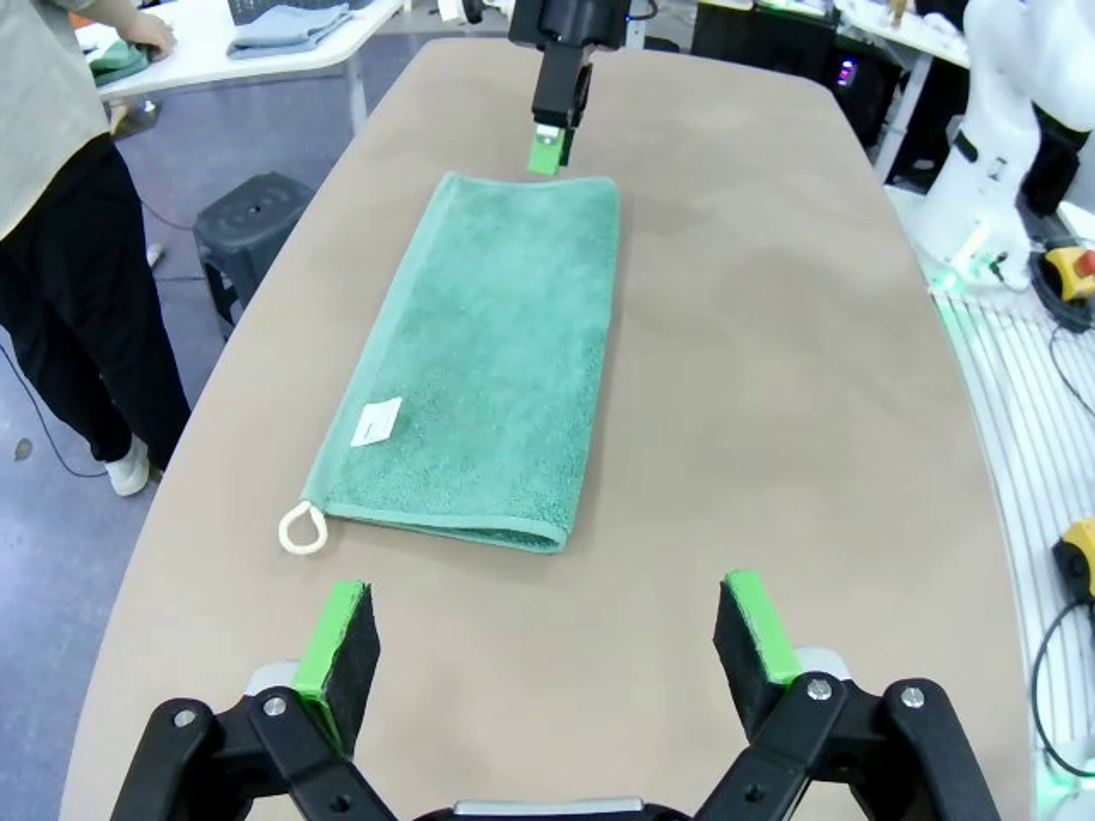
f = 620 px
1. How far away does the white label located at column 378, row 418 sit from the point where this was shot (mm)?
Looks like 394 mm.
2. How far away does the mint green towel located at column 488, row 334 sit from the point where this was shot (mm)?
Looks like 435 mm.
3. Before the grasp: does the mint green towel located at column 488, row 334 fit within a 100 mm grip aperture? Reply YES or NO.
NO
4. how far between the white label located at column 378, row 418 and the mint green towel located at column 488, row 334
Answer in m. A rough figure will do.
Approximately 0.10 m.
